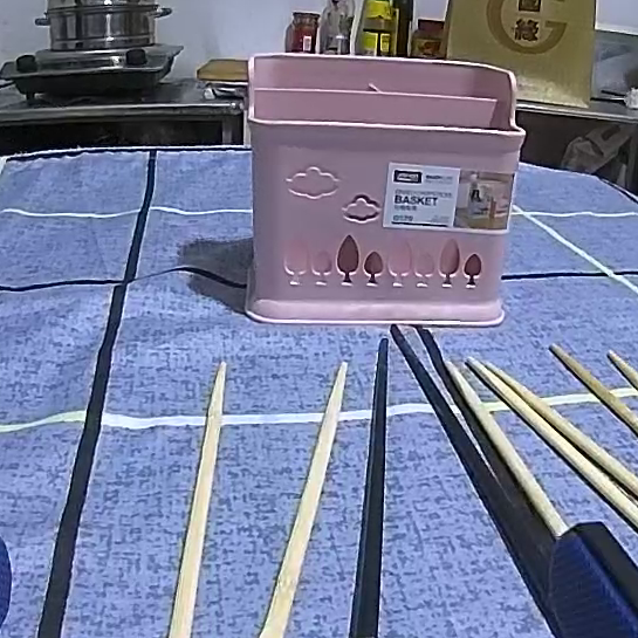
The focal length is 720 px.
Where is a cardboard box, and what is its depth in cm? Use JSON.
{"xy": [522, 8], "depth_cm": 121.1}
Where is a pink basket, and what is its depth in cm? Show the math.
Location: (385, 166)
Edge pixels: (253, 187), (512, 192)
Span in pixels = sqrt((512 - 253)^2 + (192 - 187)^2) = 259 px
Actual span: about 13.7 cm
Distance = focal length * actual span / span in pixels = 720 * 13.7 / 259 = 38.1 cm
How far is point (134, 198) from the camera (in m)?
0.596
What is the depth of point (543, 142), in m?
1.606
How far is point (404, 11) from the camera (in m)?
1.589
